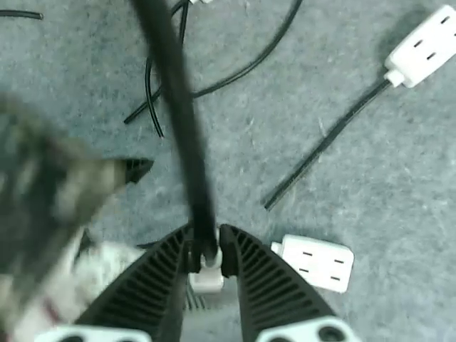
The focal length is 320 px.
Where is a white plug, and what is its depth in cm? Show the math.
Location: (429, 45)
Endpoints: (411, 33), (440, 66)
Apparent span = √((440 - 411)² + (66 - 33)²) = 44 px
True span ≈ 2.9 cm
Depth = focal length × true span / apparent span = 320 × 2.9 / 44 = 21.1 cm
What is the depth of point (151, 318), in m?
0.082
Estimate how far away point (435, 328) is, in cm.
22.3
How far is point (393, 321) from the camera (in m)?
0.228
